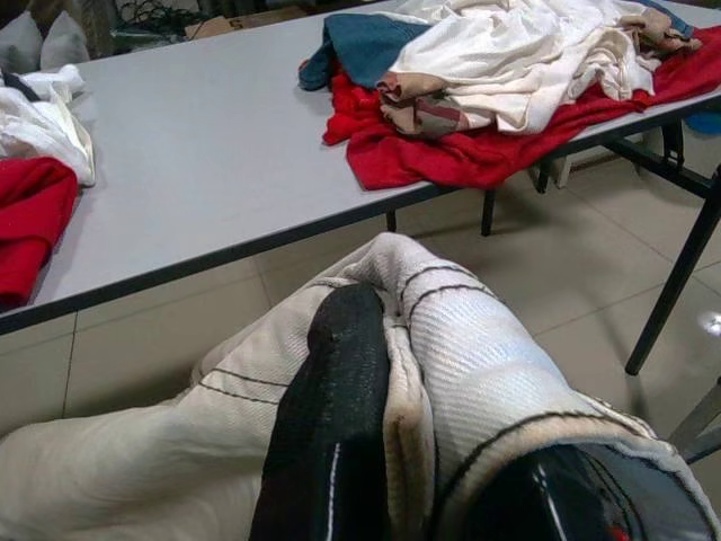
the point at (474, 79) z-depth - 478 millimetres
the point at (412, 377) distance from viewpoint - 65 millimetres
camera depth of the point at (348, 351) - 67 millimetres
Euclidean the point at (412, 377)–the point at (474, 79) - 478 millimetres
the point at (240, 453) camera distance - 105 millimetres
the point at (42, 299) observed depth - 336 millimetres
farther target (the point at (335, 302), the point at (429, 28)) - The point at (429, 28)
